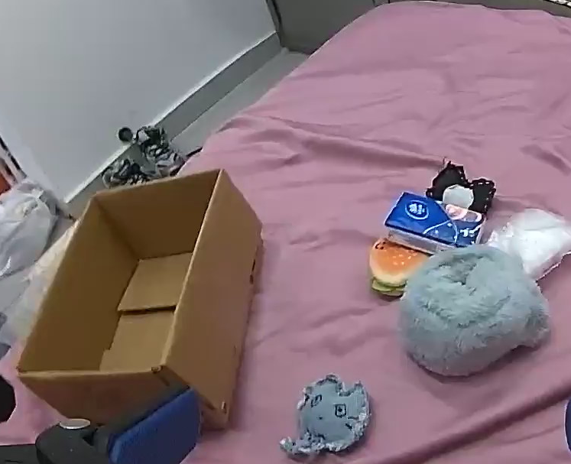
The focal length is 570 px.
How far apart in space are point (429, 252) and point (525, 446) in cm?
16.8

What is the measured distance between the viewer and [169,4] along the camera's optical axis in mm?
1581

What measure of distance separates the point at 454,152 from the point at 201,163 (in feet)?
0.97

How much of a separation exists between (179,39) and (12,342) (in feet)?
3.21

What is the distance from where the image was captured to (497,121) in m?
0.54

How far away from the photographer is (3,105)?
53.21 inches

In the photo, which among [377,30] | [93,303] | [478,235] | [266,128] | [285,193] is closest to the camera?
[478,235]

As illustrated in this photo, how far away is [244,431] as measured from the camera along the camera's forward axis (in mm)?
413

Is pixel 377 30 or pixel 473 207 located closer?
pixel 473 207

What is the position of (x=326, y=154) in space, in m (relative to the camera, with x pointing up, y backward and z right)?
(0.082, -0.598, 0.042)

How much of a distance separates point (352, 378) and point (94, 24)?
1.37 meters

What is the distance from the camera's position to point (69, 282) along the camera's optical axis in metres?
0.49

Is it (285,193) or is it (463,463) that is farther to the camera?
(285,193)

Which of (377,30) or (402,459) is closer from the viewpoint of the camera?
(402,459)

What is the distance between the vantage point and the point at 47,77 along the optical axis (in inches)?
55.43

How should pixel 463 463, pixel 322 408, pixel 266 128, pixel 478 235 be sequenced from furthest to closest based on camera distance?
1. pixel 266 128
2. pixel 478 235
3. pixel 322 408
4. pixel 463 463

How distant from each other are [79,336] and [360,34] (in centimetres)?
55.1

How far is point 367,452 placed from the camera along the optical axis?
35.3cm

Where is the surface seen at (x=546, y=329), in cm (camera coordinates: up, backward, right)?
(-6.4, -34.7, 17.2)

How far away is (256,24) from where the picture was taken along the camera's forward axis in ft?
5.98

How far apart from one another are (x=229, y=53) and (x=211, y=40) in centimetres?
8.7

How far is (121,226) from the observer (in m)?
0.56

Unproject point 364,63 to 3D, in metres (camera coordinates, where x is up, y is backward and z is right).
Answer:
(0.219, -0.713, 0.097)
